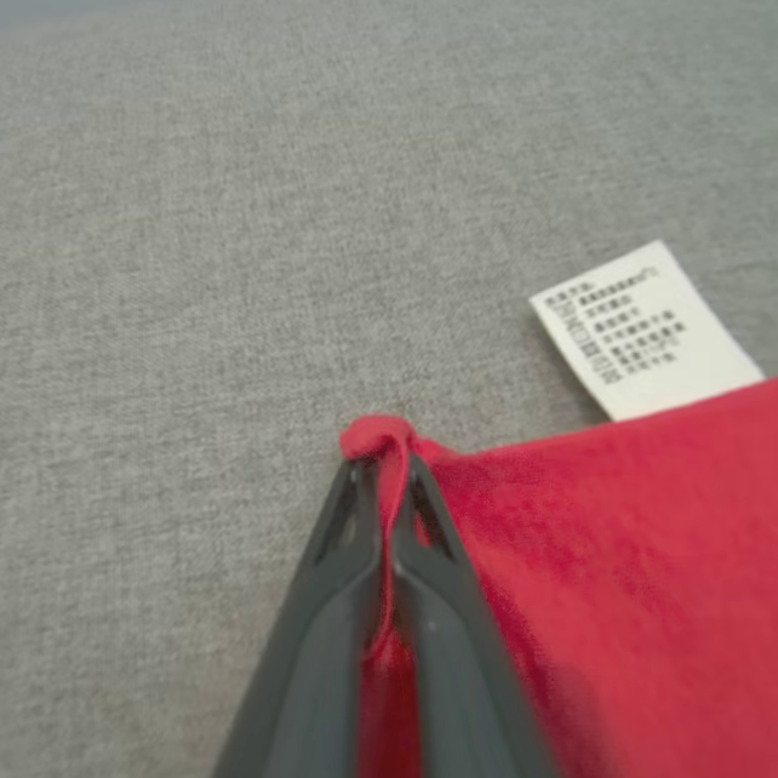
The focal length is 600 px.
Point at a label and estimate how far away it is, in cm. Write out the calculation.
Location: (646, 327)
Endpoints: (590, 269), (690, 402)
Size in the image = √((690 − 590)² + (402 − 269)²) = 166 px
Physical size ≈ 3.0 cm
Distance from the camera = focal length × physical size / size in the image = 600 × 3.0 / 166 = 10.8 cm
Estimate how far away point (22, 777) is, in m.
0.082
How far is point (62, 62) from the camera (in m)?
0.179
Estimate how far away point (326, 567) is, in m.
0.077
